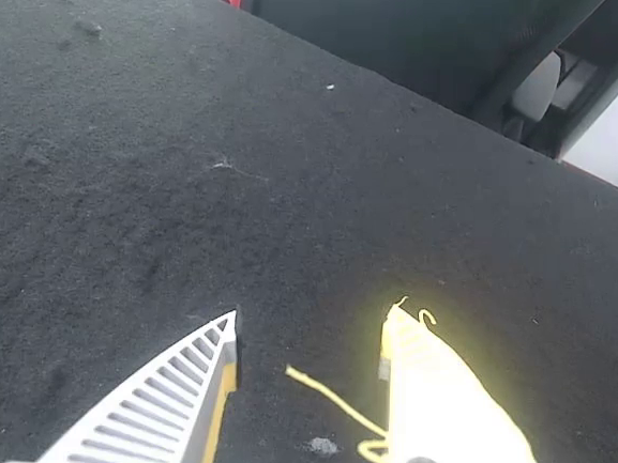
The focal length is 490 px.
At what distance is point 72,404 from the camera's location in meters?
0.215

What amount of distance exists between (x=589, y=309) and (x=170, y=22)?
0.419 meters

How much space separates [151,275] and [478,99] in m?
0.610

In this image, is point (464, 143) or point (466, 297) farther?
point (464, 143)

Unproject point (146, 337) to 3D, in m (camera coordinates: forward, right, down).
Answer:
(0.244, -0.083, 0.054)

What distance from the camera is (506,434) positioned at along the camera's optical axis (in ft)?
0.277

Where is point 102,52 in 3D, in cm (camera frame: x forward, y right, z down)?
(39.1, -16.8, -14.5)

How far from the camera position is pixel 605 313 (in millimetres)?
349

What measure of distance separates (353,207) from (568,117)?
1061 millimetres

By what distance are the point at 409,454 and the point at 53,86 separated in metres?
0.366

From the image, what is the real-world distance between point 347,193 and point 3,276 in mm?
223

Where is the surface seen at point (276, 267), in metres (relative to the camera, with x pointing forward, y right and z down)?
(0.296, -0.020, 0.022)

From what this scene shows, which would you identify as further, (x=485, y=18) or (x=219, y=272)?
(x=485, y=18)

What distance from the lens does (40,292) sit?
24.5 centimetres

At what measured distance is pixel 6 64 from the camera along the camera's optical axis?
351mm

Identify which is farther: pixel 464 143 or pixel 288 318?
pixel 464 143

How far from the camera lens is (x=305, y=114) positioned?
0.410 metres

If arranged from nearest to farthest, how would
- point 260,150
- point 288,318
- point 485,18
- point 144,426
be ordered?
1. point 144,426
2. point 288,318
3. point 260,150
4. point 485,18

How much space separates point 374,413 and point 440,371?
163mm

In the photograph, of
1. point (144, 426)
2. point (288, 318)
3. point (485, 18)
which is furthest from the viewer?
point (485, 18)

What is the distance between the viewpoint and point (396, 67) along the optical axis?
0.742m

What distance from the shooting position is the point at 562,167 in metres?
0.462

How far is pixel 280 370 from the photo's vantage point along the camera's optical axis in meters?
0.253
